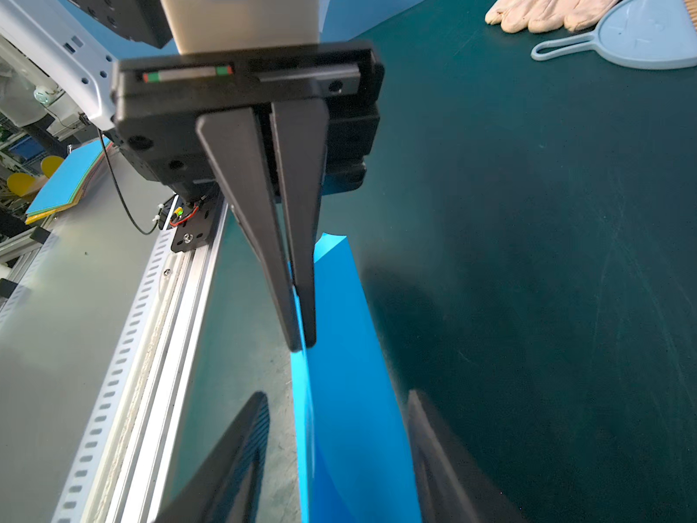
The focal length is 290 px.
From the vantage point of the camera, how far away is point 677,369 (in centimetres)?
18.3

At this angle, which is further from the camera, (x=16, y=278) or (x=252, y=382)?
(x=16, y=278)

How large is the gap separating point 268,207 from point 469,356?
0.189 m

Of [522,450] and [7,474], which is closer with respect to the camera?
[522,450]

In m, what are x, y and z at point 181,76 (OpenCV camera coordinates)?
(-0.057, -0.059, 0.095)

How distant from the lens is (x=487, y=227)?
0.883 feet

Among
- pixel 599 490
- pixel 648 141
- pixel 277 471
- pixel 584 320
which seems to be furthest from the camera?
pixel 648 141

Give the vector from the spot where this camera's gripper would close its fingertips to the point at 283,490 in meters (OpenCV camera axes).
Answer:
(-0.044, 0.112, 0.126)

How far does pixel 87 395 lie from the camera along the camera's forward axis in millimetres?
345

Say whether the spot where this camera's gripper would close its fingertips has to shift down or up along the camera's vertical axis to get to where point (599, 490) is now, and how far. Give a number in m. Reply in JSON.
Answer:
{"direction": "down", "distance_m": 0.068}

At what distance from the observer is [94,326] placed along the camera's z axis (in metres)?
0.408

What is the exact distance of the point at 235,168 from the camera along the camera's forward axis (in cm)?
9.6

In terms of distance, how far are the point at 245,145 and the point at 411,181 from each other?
0.850 ft

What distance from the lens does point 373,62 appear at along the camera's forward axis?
0.334 ft

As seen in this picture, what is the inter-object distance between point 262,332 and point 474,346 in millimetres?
198

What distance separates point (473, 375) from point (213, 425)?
9.07 inches

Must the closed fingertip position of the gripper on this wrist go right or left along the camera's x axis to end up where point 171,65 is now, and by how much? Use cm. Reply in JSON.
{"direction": "left", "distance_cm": 5.6}

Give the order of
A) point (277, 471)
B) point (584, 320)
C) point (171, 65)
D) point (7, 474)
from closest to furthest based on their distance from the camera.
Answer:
point (171, 65) < point (584, 320) < point (277, 471) < point (7, 474)

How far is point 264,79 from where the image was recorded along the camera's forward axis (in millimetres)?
97

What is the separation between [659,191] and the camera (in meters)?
0.234

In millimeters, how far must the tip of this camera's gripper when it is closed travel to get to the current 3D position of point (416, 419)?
26

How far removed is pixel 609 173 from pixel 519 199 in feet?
0.222

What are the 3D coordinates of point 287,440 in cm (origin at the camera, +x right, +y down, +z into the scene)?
(-5.0, 13.4, 24.0)

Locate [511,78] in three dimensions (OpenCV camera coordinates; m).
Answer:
(0.192, -0.203, 0.353)

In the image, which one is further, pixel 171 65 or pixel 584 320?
pixel 584 320

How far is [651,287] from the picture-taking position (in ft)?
0.677

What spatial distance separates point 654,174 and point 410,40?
39.5 centimetres
